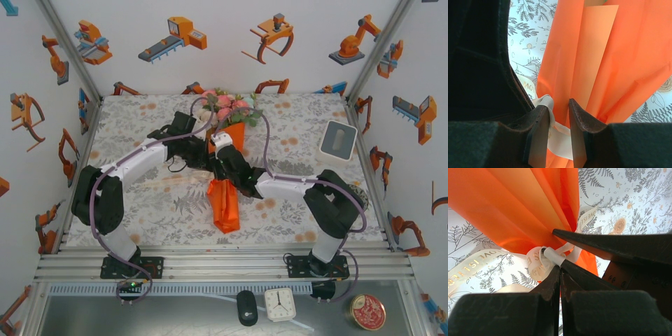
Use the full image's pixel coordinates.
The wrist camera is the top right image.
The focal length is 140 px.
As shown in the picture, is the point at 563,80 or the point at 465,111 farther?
the point at 563,80

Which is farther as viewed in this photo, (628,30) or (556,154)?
(628,30)

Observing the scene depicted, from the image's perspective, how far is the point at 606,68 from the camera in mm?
186

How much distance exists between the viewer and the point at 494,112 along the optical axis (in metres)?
0.09

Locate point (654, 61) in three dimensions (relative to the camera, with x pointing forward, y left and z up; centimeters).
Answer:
(19.1, -13.2, 3.1)

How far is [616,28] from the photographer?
0.629 ft

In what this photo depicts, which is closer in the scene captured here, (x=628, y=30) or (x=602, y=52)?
(x=602, y=52)

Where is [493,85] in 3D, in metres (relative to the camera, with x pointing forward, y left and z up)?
(0.074, 0.036, -0.001)

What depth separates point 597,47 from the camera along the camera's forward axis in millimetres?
168

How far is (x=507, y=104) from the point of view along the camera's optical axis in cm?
8.8

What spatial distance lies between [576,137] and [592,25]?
139 millimetres

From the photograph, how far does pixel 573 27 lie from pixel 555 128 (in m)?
0.12

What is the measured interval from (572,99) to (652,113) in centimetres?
15.3

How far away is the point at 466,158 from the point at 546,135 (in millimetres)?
87

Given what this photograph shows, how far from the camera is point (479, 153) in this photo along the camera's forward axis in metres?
0.03

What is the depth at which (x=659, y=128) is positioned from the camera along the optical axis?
0.03 m

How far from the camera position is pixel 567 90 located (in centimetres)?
15.6
